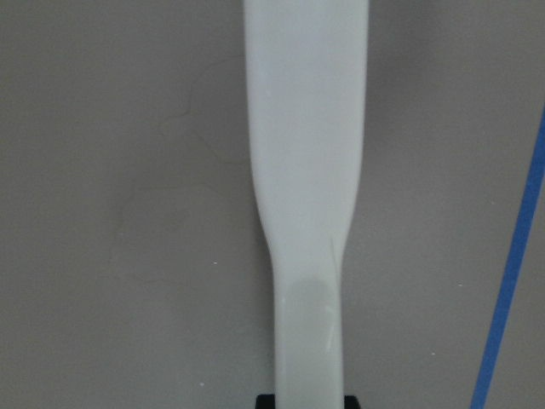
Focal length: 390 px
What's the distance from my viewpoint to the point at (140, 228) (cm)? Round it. Roughly 28cm.
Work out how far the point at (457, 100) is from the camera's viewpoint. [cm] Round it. I'd say 25cm.
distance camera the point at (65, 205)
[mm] About 285mm.
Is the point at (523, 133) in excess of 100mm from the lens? yes
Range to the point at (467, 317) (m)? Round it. It's 0.28m away.
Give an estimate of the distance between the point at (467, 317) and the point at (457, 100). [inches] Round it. About 6in.
